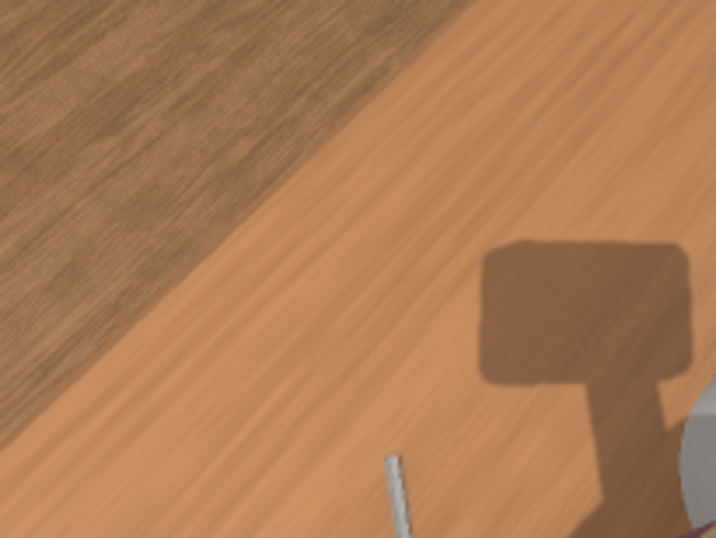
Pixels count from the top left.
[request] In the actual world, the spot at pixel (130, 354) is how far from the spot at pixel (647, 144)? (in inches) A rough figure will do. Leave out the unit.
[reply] 5
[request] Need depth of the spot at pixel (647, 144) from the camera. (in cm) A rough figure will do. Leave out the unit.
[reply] 26
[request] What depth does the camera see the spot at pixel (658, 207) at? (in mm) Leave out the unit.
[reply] 247
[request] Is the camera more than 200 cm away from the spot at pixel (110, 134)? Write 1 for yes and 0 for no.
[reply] 0
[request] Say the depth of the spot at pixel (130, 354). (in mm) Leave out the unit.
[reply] 201
